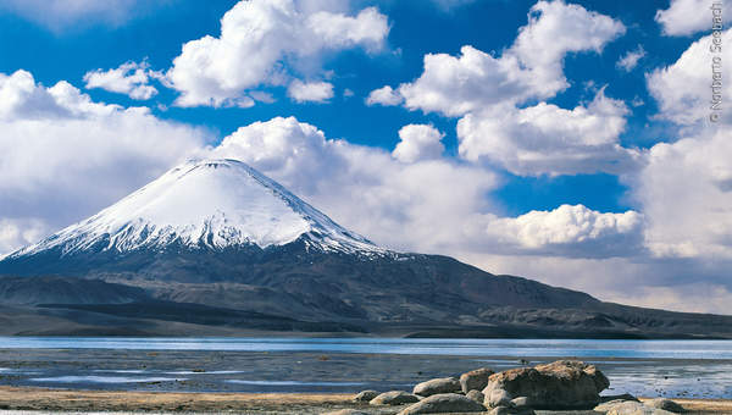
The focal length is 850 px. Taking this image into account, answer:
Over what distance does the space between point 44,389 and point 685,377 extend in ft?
157

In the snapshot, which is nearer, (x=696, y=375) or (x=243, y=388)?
(x=243, y=388)

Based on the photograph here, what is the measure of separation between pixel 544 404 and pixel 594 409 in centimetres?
254

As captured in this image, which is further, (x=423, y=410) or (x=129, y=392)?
(x=129, y=392)

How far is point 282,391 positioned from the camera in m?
52.5

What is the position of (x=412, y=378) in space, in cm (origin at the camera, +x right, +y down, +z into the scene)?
(354, 1294, 6425)

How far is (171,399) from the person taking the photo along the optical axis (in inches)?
1695

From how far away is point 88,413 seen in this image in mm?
35125

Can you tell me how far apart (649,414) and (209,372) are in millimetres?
44734

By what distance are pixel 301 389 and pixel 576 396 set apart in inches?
744

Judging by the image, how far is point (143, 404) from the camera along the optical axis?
4025cm

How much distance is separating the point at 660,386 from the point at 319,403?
2734cm

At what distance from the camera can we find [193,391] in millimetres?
50562

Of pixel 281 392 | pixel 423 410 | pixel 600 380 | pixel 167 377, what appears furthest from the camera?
pixel 167 377

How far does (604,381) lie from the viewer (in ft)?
143

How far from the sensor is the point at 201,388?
5256 centimetres

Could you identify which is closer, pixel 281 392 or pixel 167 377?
pixel 281 392

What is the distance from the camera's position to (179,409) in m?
38.4

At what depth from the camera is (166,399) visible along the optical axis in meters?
43.1

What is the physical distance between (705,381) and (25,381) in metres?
48.5

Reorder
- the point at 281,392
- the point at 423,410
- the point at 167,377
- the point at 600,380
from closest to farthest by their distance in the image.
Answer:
the point at 423,410
the point at 600,380
the point at 281,392
the point at 167,377

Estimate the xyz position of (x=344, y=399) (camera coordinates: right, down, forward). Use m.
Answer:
(-1.13, 10.20, 45.19)

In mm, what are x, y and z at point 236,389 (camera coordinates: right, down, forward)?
(-8027, 11268, 52594)
